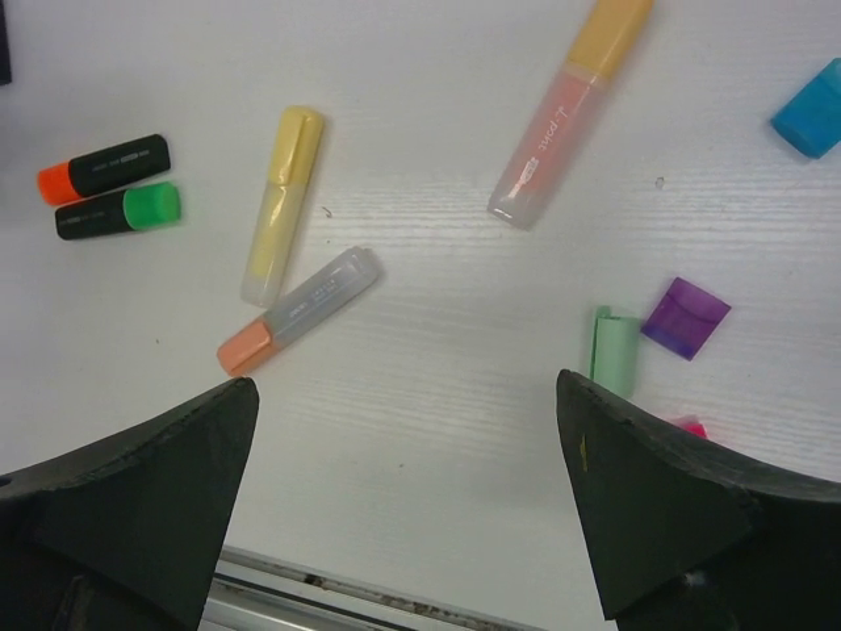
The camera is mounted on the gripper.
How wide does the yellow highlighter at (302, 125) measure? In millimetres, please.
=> Somewhere near 23 mm.
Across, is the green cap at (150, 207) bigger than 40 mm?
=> no
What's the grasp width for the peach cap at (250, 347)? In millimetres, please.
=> I'd say 23 mm.
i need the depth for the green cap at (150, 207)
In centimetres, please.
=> 32.6 cm from the camera.
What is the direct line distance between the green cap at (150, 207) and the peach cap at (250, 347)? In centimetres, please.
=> Roughly 11.3 cm in a straight line.
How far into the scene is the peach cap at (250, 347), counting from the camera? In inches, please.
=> About 12.2 in from the camera.
